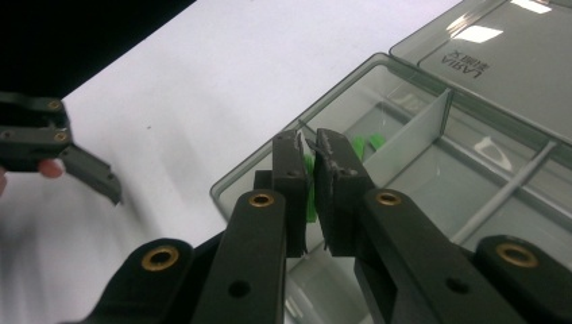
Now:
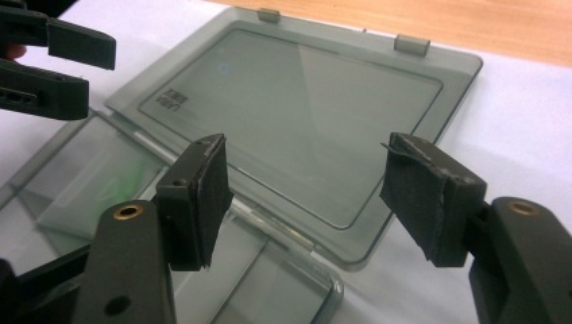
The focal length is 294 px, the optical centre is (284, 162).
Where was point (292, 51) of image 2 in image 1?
out of view
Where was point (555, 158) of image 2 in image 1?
out of view
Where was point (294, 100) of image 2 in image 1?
out of view
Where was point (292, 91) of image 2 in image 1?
out of view
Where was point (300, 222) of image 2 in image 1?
out of view
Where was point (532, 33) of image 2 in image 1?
out of view
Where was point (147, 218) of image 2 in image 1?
on the gripper
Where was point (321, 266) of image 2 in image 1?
out of view
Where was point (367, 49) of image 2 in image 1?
out of view
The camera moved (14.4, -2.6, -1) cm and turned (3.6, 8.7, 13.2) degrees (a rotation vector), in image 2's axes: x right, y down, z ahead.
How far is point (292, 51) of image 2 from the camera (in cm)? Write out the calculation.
Same point in image 1: out of view, so can't triangulate
Depth by eye: about 21.9 cm
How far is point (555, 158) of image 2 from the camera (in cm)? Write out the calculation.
Same point in image 1: out of view, so can't triangulate
Depth by eye: about 13.2 cm
